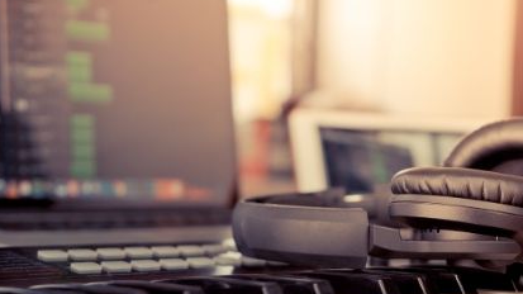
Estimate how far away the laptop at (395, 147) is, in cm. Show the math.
Edge pixels: (288, 121), (488, 121)
Actual size ~ 30.1 cm
Apparent size = 488 - 288 = 200 px
Focal length ~ 890 px
Distance = focal length * actual size / apparent size = 890 * 30.1 / 200 = 133.9 cm
